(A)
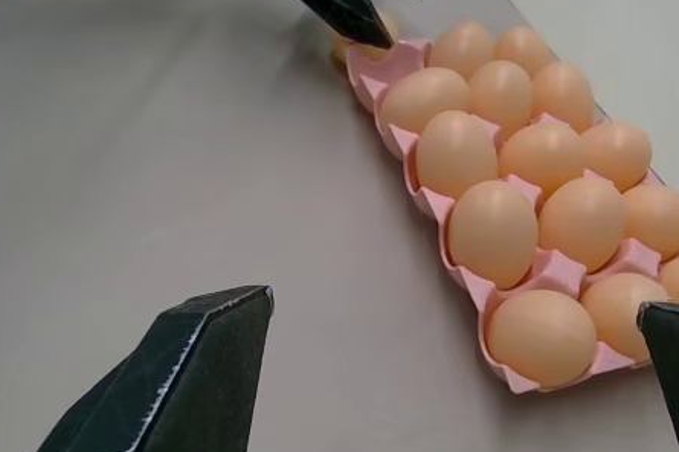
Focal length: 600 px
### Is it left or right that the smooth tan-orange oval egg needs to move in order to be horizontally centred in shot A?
left

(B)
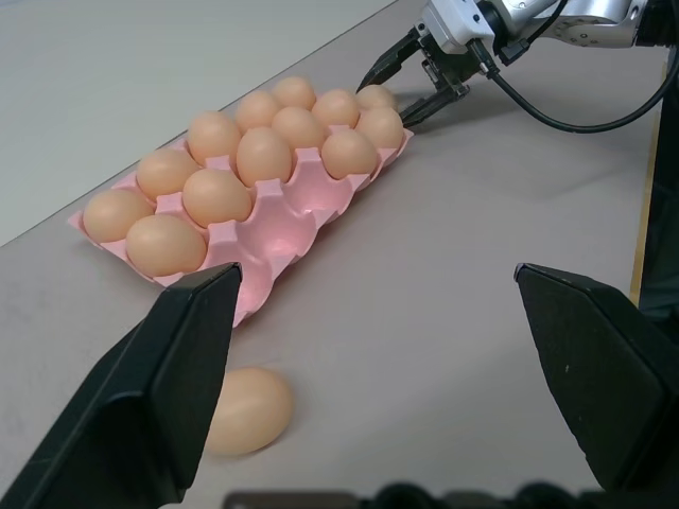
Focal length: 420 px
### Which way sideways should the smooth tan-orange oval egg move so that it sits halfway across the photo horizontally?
right

